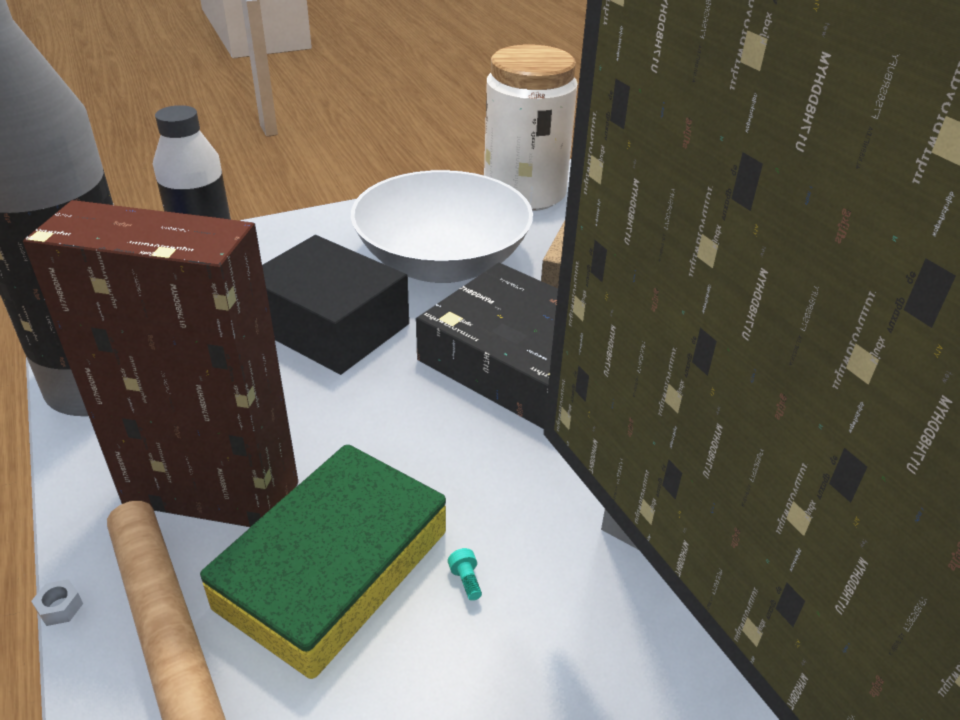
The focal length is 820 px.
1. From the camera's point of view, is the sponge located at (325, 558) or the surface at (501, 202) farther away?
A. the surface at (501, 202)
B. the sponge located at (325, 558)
A
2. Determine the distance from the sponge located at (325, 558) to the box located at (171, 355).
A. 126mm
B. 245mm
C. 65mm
A
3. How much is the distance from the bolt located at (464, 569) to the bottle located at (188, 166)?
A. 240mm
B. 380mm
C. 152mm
B
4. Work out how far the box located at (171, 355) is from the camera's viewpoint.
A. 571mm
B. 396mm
B
